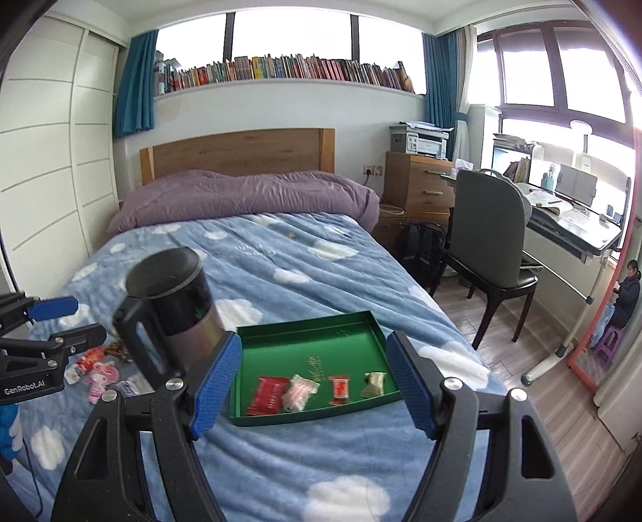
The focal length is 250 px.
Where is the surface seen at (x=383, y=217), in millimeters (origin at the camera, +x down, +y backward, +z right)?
(-357, -1668, 490)

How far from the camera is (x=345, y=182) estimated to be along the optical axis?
4.472ft

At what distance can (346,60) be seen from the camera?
145.1 cm

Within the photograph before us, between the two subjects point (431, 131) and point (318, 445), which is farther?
point (431, 131)

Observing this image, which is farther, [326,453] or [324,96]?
[324,96]

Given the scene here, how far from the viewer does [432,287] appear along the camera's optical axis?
127.5cm

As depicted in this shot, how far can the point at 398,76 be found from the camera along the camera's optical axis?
1534mm

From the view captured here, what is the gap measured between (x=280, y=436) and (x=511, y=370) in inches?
47.83

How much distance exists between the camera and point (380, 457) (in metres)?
0.274

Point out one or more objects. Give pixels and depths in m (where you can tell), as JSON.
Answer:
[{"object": "wooden headboard", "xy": [241, 153], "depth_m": 1.636}, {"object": "desk", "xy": [578, 229]}]

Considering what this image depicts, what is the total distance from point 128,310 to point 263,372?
0.904 feet

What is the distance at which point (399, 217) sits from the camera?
167.8 cm

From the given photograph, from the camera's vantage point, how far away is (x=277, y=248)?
2.942ft

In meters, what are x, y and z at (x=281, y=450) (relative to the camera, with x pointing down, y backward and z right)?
(0.266, -0.289, -0.048)

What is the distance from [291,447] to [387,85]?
2295 millimetres

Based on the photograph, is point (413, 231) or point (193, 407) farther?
point (413, 231)

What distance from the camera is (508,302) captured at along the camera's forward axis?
1.361 metres

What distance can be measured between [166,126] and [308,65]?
1208mm
